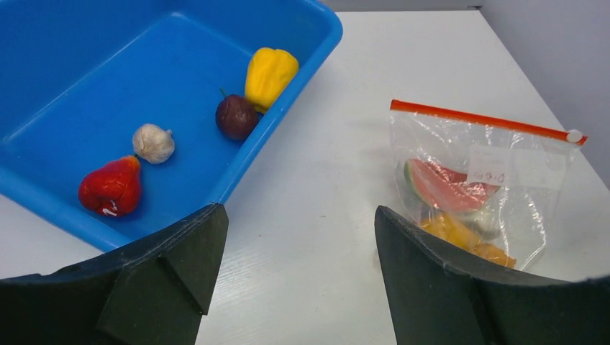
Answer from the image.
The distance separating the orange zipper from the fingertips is 29.5 cm.
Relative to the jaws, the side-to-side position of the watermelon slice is 17.8 cm right.
